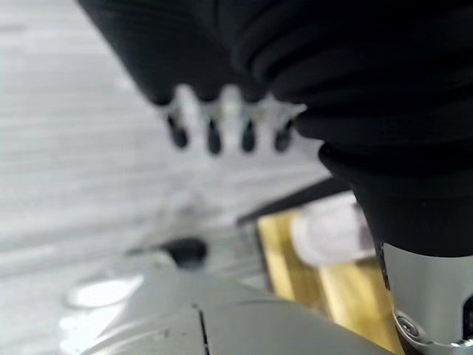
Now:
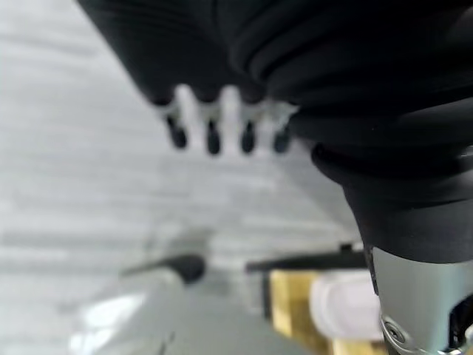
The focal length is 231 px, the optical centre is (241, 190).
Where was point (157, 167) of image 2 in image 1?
[125, 141]
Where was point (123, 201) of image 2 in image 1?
[99, 182]
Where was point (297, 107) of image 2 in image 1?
on the gripper
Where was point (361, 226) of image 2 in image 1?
on the gripper
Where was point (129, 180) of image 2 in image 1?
[99, 159]
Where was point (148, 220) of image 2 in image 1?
[130, 196]
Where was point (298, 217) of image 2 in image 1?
[276, 166]
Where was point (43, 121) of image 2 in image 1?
out of view
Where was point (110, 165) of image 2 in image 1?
[74, 147]
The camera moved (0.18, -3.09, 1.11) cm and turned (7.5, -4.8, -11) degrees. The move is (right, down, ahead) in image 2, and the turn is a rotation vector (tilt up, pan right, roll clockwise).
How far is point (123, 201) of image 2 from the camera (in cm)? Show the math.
Match in image 1: (99, 182)
Lens distortion: small
Corrected for the turn = (99, 182) rotated by (-7.5, 4.8, 11) degrees = (126, 188)
Disparity in y = 188 - 201 = -13 px
Pixels from centre = 188 - 190 = -2 px
Depth = (focal length * move down - pixels from centre * move ahead) / disparity = (231 * (-3.09) - (-2) * 1.11) / (-13) = (-713.79 - (-2.22)) / (-13) = -711.57 / (-13) = 54.7 cm
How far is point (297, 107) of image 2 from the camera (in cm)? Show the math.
Match in image 1: it moves with the camera, so can't triangulate
Estimated depth ≈ 7.7 cm
